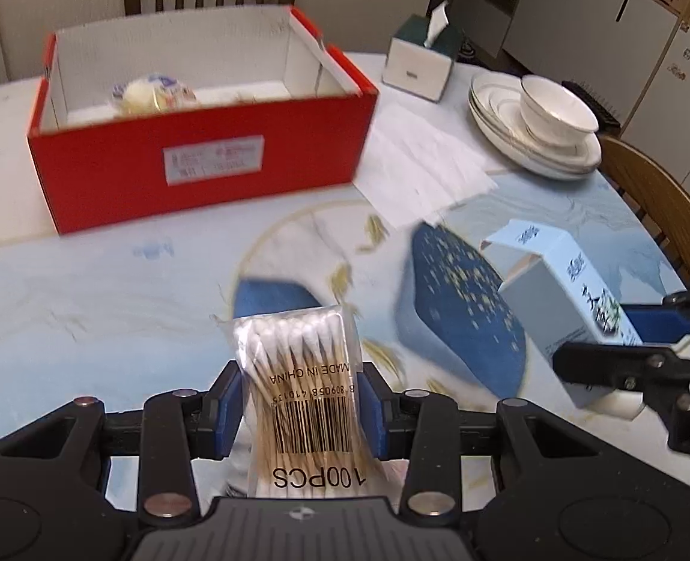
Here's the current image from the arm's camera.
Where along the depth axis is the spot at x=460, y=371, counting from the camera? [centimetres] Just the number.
33.6

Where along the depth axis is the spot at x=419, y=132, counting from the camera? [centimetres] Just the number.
51.7

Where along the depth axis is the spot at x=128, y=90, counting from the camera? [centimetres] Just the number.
37.9

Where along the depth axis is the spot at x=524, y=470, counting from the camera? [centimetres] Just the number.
6.8

